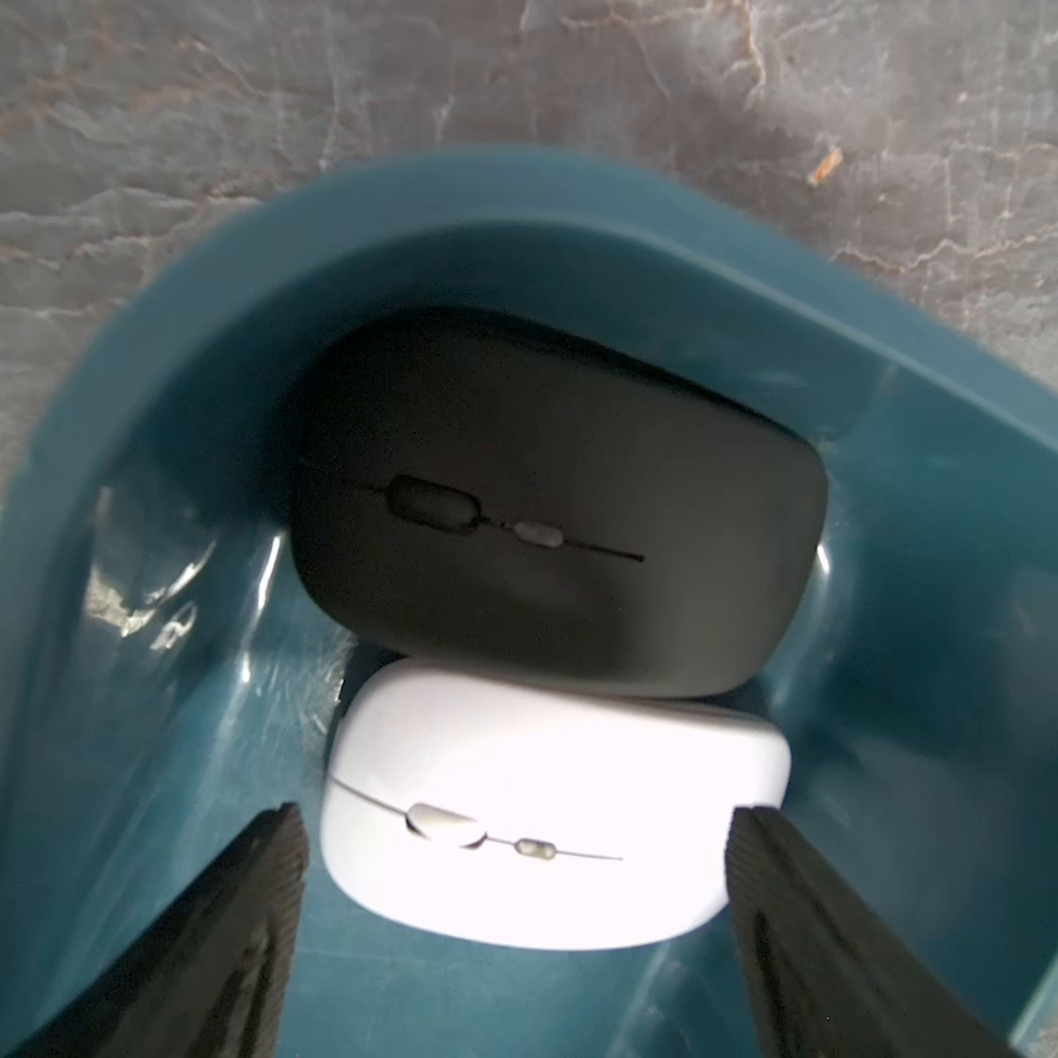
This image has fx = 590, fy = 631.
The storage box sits 103 millimeters from the camera.
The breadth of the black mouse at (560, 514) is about 57 millimeters.
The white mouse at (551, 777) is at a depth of 118 millimeters.
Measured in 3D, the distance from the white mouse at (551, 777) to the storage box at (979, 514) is 90 millimeters.
